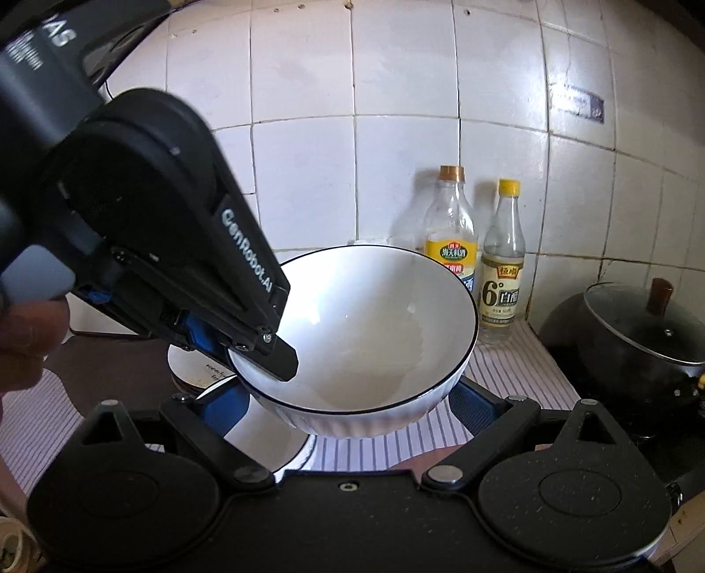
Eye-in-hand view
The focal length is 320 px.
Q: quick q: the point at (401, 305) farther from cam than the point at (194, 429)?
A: Yep.
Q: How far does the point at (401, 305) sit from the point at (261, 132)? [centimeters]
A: 38 centimeters.
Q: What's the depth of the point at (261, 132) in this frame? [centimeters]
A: 42 centimeters.
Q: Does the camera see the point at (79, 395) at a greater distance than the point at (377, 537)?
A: Yep.
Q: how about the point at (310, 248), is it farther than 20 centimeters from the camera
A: Yep.
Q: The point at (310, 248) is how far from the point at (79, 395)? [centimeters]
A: 45 centimeters.
